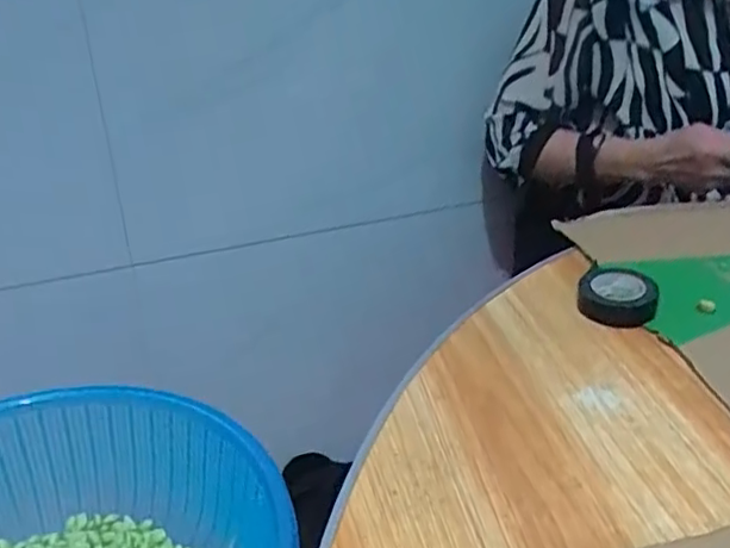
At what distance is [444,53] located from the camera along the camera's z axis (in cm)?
122.3

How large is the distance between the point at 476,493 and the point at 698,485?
0.430ft

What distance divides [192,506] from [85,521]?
10.6 cm

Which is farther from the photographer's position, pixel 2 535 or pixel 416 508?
pixel 2 535

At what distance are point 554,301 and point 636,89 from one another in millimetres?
477

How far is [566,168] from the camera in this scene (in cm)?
95.9

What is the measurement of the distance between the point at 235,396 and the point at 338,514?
30.43 inches

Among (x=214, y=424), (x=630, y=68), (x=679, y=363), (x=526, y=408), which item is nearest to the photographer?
(x=526, y=408)

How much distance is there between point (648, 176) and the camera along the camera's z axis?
2.996 ft

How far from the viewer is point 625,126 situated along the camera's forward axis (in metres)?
0.953

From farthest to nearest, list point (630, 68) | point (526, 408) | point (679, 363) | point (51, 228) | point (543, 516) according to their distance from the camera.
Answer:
1. point (630, 68)
2. point (51, 228)
3. point (679, 363)
4. point (526, 408)
5. point (543, 516)

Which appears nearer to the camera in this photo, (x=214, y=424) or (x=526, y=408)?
(x=526, y=408)

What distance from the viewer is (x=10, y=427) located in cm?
65.6

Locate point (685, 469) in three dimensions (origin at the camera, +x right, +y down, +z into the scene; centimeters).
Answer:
(19.3, 11.8, 42.9)

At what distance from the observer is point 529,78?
0.936m

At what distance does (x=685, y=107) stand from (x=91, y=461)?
80.7 centimetres

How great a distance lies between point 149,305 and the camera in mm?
1028

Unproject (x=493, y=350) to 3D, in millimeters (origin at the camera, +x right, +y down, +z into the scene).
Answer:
(95, 56, 523)

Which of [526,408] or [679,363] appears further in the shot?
[679,363]

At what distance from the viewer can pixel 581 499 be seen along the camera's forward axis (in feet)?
1.338

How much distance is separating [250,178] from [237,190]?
0.027 metres

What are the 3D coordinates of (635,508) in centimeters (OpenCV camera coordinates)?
(15.4, 13.3, 40.4)

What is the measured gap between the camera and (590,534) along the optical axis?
1.262ft
